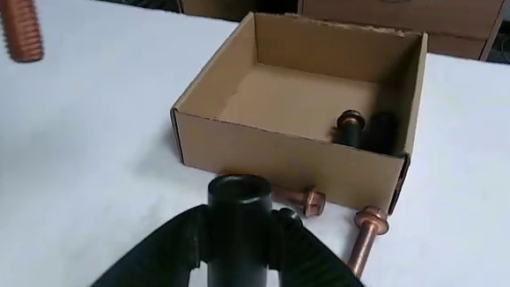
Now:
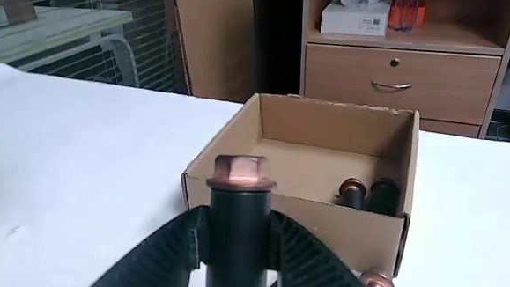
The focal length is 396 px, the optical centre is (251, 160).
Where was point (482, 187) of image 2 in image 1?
[486, 116]
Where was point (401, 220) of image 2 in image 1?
[401, 160]
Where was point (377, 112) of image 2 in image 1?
[382, 35]
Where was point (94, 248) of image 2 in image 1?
[85, 187]
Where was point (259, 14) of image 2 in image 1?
out of view
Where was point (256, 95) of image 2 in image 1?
[251, 14]
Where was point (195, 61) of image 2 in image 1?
out of view
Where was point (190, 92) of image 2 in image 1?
[180, 7]
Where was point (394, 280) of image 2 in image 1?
[388, 219]
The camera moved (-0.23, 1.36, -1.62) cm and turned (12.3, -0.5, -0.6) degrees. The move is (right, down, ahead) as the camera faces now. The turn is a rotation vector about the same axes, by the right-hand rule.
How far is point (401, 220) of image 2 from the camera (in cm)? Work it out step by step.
In image 1: (401, 160)
Lens distortion: small
Without the rotation = (401, 160) rotated by (-12.3, 0.5, 0.6) degrees = (408, 248)
Shift in y = 248 - 220 = 28 px
Pixels from centre = 248 - 160 = 88 px
Depth = (focal length · move down - pixels from centre · move ahead) / shift = (396 · 1.36 - 88 · (-1.62)) / 28 = (538.56 - (-142.56)) / 28 = 681.12 / 28 = 24.3 cm
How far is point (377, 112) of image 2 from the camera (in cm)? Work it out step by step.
In image 1: (382, 35)
Lens distortion: small
Without the rotation = (382, 35) rotated by (-12.3, 0.5, 0.6) degrees = (381, 125)
Shift in y = 125 - 112 = 13 px
Pixels from centre = 125 - 160 = -35 px
Depth = (focal length · move down - pixels from centre · move ahead) / shift = (396 · 1.36 - (-35) · (-1.62)) / 13 = (538.56 - 56.7) / 13 = 481.86 / 13 = 37.1 cm
